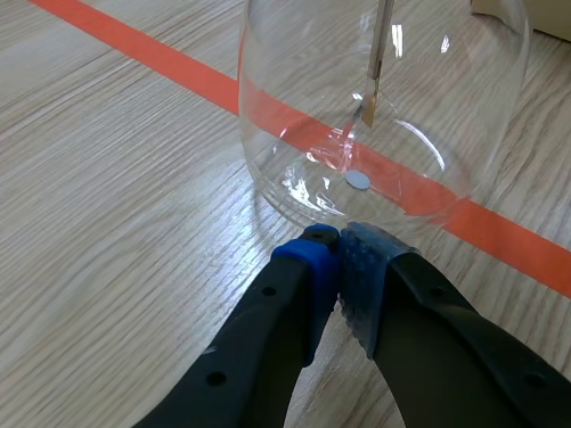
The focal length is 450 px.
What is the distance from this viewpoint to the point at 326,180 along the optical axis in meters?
0.186

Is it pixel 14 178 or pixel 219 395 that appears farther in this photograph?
pixel 14 178

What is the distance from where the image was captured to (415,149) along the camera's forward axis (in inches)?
7.66

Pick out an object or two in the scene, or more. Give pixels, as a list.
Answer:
- foil leaf (372, 107)

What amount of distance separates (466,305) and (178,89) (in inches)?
7.36

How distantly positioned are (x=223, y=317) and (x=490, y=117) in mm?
155

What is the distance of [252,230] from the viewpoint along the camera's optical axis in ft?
0.572

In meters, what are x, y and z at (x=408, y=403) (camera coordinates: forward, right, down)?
(0.094, 0.026, 0.041)

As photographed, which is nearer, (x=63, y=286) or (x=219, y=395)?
(x=219, y=395)

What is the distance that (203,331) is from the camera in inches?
5.88

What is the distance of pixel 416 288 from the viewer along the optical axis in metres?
0.089

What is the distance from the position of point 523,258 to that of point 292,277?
11.0cm

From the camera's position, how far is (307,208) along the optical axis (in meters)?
0.179

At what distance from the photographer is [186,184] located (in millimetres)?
189

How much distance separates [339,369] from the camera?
5.51 inches

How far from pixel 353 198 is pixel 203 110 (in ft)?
0.288

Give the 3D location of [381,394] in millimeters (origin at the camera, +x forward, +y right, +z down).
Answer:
(134, 29, 55)

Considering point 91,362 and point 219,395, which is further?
point 91,362
